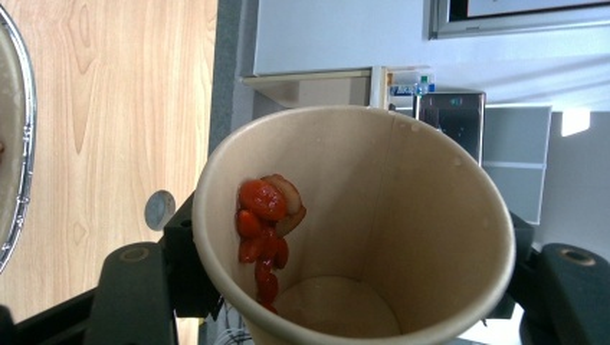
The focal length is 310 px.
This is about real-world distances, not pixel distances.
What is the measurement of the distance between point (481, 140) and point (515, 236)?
182.4 cm

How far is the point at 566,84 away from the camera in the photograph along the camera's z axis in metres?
1.422

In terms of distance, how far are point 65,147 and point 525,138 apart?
2.149 m

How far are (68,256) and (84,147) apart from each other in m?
0.100

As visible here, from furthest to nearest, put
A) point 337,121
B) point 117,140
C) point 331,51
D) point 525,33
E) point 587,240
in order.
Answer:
point 587,240 → point 331,51 → point 525,33 → point 117,140 → point 337,121

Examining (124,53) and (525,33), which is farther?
(525,33)

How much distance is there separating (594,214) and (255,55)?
2139mm

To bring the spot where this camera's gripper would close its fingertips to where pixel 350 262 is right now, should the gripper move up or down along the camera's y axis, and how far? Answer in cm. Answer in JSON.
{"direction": "down", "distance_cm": 3.4}

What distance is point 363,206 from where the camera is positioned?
0.128 meters

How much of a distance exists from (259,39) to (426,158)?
168.2 centimetres

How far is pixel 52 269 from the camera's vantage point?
267 millimetres

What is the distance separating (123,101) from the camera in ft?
1.052

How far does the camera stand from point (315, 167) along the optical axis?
0.117 metres

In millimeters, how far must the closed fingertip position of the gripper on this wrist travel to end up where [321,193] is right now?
14

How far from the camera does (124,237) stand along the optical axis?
33.2 centimetres

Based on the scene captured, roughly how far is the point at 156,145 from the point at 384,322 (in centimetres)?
33.0

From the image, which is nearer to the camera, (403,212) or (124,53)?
(403,212)

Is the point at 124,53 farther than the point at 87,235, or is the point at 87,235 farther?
the point at 124,53

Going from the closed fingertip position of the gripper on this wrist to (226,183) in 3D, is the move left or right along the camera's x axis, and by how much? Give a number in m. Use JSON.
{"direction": "left", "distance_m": 0.030}

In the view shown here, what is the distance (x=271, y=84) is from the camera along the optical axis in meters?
1.651

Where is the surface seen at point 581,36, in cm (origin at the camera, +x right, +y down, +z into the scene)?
(102.1, -50.2, 113.9)

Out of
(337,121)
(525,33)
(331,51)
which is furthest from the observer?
(331,51)

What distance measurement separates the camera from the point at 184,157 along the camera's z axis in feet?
1.352

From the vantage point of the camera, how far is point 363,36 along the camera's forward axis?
4.644ft

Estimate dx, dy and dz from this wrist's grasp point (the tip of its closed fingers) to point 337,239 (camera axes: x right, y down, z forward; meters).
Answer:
(0.006, 0.022, 0.029)

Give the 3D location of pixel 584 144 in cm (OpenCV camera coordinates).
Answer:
(164.1, -16.8, 180.7)

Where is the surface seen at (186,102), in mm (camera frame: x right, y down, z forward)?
(-153, -92, 408)
